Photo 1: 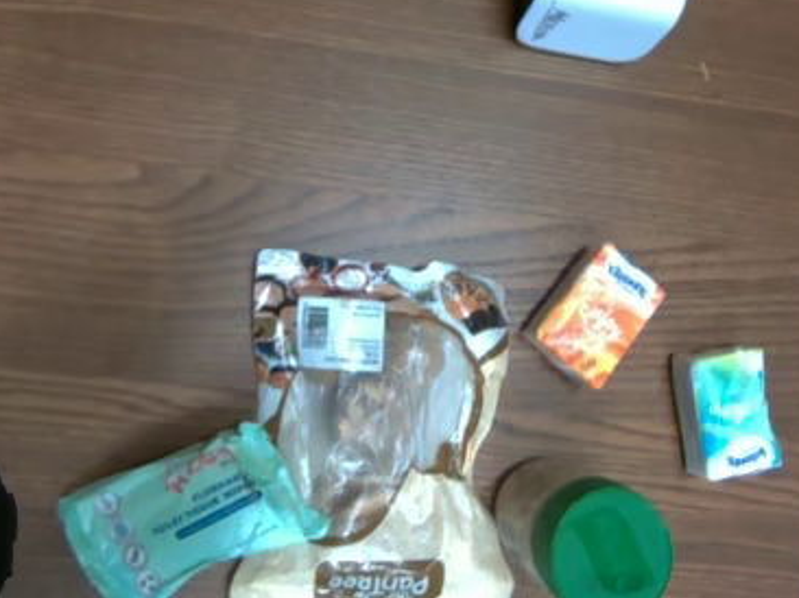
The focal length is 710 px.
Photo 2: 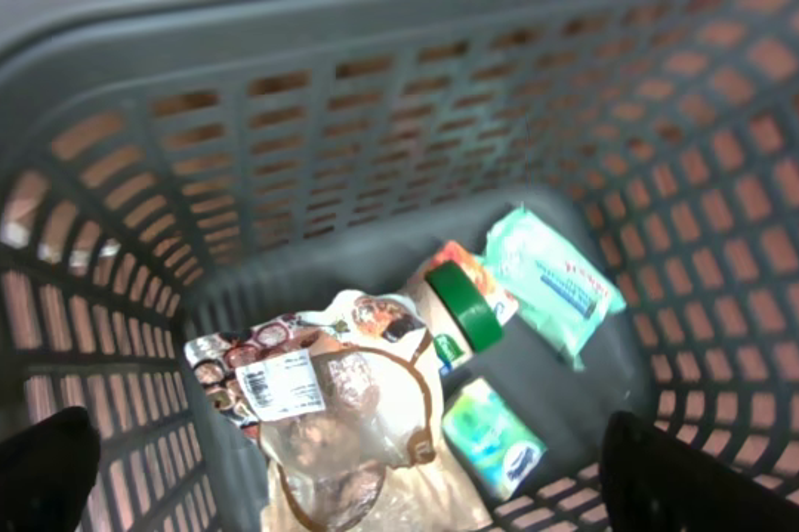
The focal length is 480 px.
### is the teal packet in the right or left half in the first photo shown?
left

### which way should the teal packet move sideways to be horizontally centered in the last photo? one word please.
left

